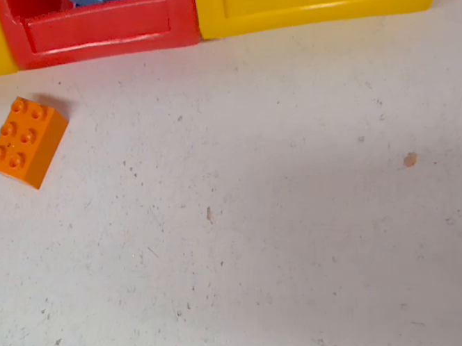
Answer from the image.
If this photo were flipped left to right, which half would the orange brick @ (33,128) appear in, right or left?
right
Hit the red container @ (56,33) sideways toward the nearest side edge of the frame. Which way is that, left or right?
left
Sliding the orange brick @ (33,128) straight sideways out of the frame, which way is the shorter trip, left or right?
left
